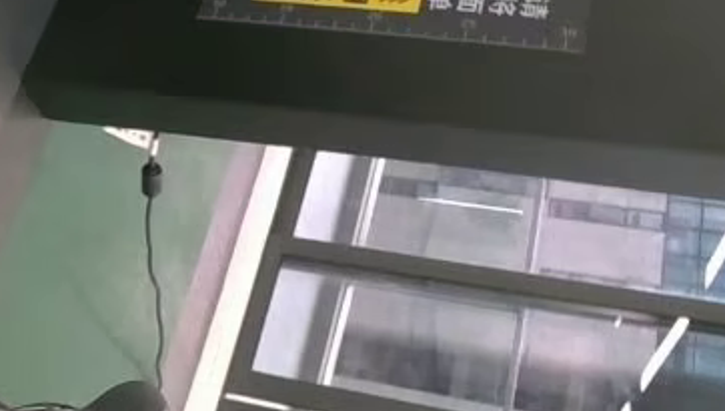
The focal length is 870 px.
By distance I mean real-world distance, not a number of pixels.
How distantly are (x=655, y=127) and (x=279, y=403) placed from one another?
2384mm

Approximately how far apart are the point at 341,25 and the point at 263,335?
2411 millimetres

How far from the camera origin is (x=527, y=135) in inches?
14.74

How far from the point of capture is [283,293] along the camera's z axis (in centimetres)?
281.5

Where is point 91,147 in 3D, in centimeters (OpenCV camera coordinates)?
(-16.9, -3.6, 52.2)

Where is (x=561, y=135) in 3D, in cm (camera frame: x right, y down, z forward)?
(8.1, -2.9, 37.2)

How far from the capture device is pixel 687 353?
8.335 feet

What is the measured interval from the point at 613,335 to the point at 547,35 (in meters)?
2.36

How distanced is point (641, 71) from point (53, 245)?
331 mm

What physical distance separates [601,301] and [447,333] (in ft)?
1.52

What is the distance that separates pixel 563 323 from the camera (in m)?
2.66

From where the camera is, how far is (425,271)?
2779 millimetres

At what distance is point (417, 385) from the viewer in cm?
262.6

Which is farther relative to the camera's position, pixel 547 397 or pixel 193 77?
pixel 547 397

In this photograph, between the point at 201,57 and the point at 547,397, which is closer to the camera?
the point at 201,57

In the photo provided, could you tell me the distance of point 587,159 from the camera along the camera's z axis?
1.239 ft

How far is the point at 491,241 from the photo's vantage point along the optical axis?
283.5 cm

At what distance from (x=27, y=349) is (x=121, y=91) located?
0.17 metres

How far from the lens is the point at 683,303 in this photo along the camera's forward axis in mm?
2607

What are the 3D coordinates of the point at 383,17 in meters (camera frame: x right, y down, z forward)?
(0.009, -0.088, 0.413)
